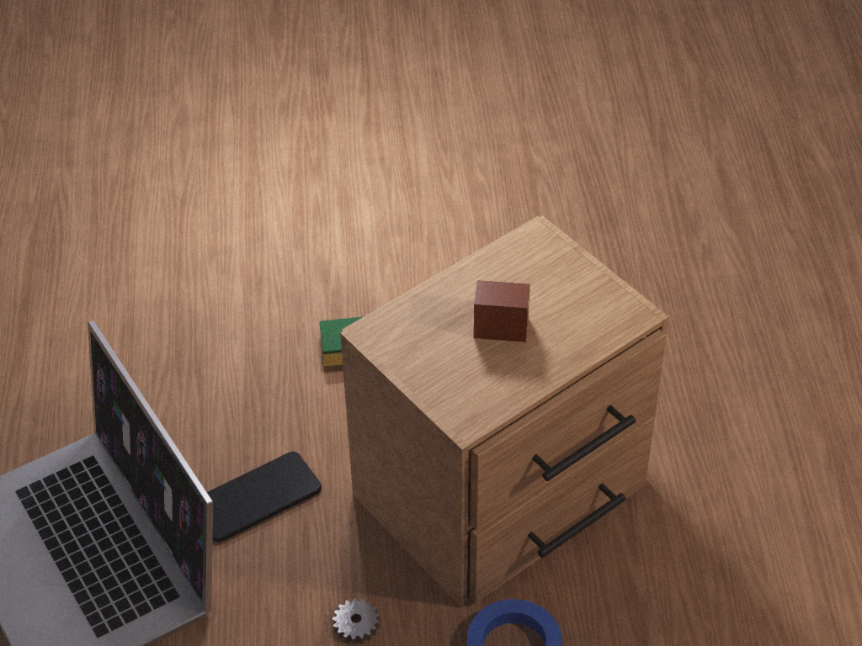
- is the block located at x=501, y=310 thinner than 0.1 m across
- yes
- Depth reading at the block located at x=501, y=310?
- approximately 1.9 m
